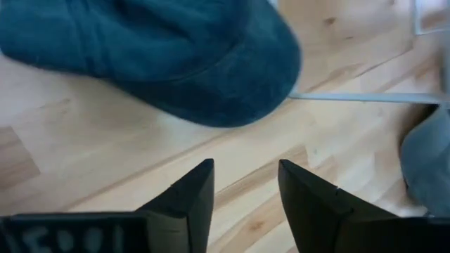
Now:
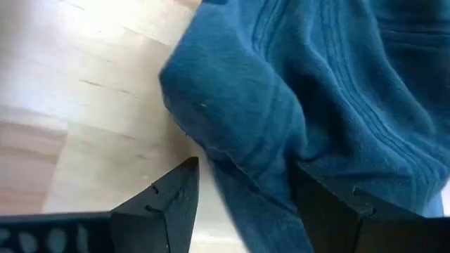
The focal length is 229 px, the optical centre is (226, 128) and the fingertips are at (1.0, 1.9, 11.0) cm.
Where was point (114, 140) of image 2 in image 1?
[40, 112]
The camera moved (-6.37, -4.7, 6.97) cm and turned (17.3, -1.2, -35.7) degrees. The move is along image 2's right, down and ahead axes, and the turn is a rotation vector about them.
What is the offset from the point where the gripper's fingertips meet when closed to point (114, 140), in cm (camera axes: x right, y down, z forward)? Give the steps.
Match in image 1: (40, 112)
Lens distortion: too large to triangulate
Estimated depth ≈ 10.9 cm
Right of the camera = (x − centre x) × depth / focal length = (114 − 226) × 10.9 / 229 = -5.3 cm
Down from the camera = (y − centre y) × depth / focal length = (140 − 128) × 10.9 / 229 = 0.6 cm
From the fingertips = (right, down, depth) − fingertips = (-5.3, 0.6, 10.9) − (1.0, 1.9, 11.0) = (-6.3, -1.3, -0.1) cm
If I closed now, would that point be between the fingertips? no
